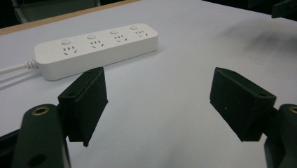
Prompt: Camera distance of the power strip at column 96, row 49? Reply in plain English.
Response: Roughly 23.9 cm from the viewpoint.

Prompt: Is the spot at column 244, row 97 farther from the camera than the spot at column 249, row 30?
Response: No

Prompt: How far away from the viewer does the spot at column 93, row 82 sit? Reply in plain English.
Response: Approximately 8.9 cm.

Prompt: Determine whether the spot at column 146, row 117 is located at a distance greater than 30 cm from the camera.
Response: No

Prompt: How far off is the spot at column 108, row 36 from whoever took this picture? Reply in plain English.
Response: It's about 27.4 cm away.

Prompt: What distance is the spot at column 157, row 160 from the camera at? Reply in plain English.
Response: Estimated at 14.7 cm.

